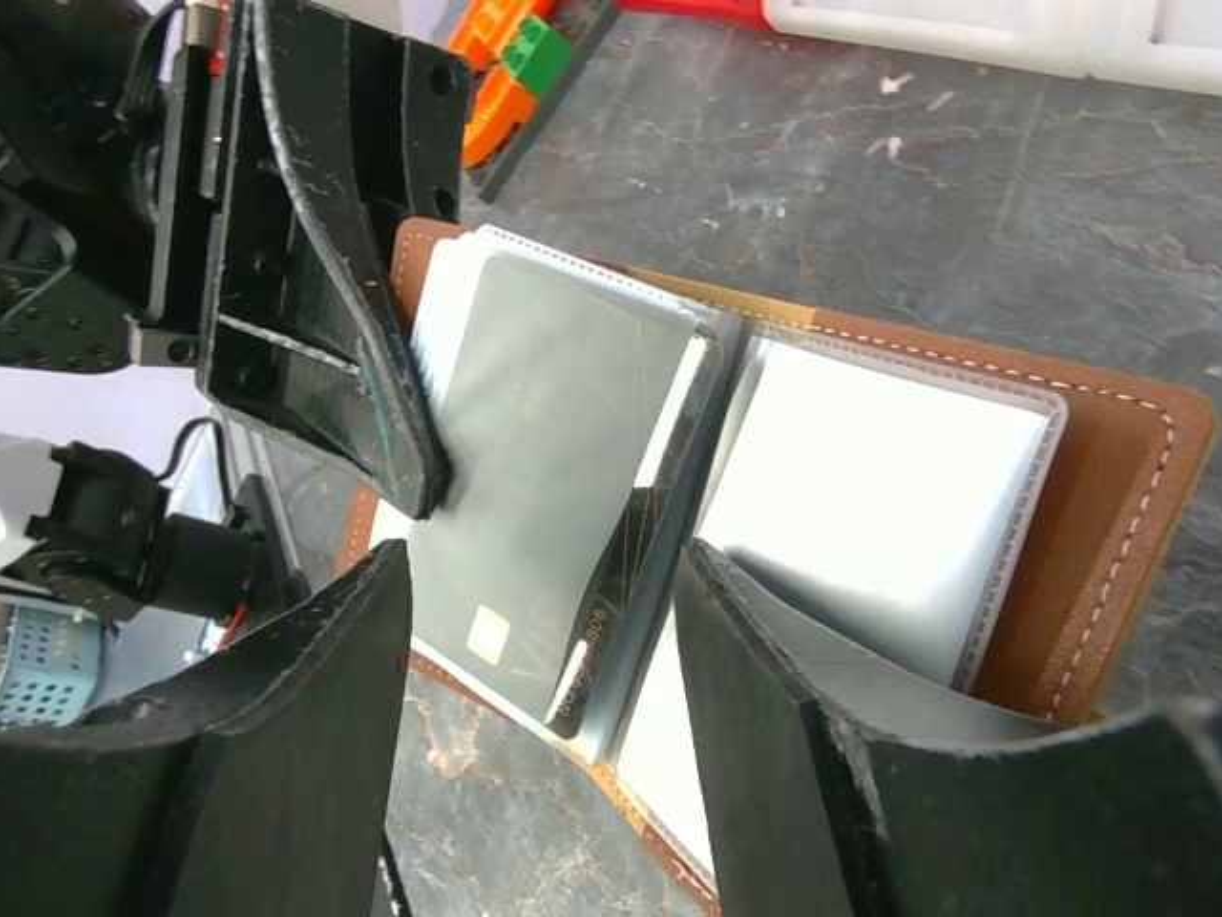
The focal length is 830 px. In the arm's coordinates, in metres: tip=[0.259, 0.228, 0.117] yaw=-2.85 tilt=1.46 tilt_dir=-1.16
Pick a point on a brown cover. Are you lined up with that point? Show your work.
Brown cover: pixel (1137, 438)
Going straight down, the gripper lands at: (582, 567)
Gap right in the picture ≈ 0.087 m
Gap up in the picture ≈ -0.008 m, after correcting for the viewing angle (in raw pixels, the point is above the landing spot)
Picture right, in the arm's axes = (cos(yaw), sin(yaw)) = (cos(-2.85), sin(-2.85)) = (-0.958, -0.287)
Picture up, in the arm's axes = (-sin(yaw), cos(yaw)) = (0.287, -0.958)
Move = gap right × picture right + gap up × picture up = 0.087 × (-0.958, -0.287) + (-0.008) × (0.287, -0.958) = (-0.086, -0.017) m
Goal = tip + move = (0.259, 0.228) + (-0.086, -0.017) = (0.173, 0.211) m
Length of the move = √((-0.086)² + (-0.017)²) = 0.088 m
Lined up (within 0.02 m)? 0.088 ≥ 0.02, so no
